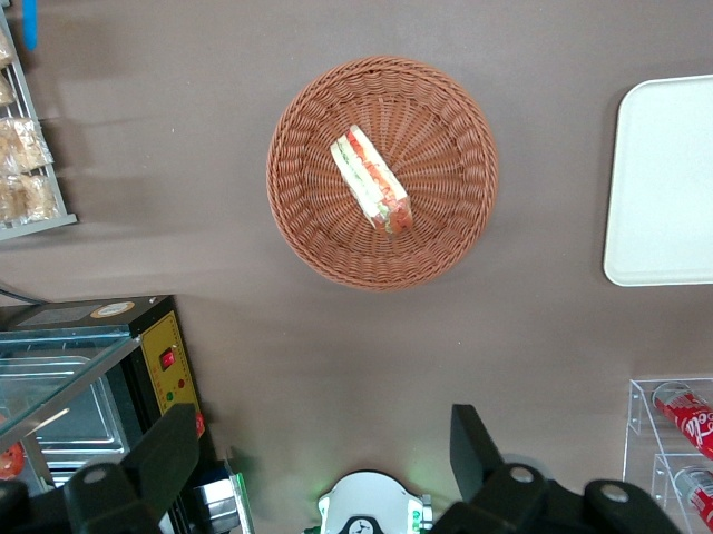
Would a 170 millimetres slot accommodate the reddish-brown woven basket widthwise? No.
The yellow panel near (167, 365) to the sandwich near (371, 178), how far? No need to be exact. Don't use digits. Four hundred nineteen millimetres.
What's the straight distance from the cream tray near (670, 178) over to the reddish-brown woven basket near (301, 211)? No need to be exact. Don't use digits. Four hundred eighty-seven millimetres.
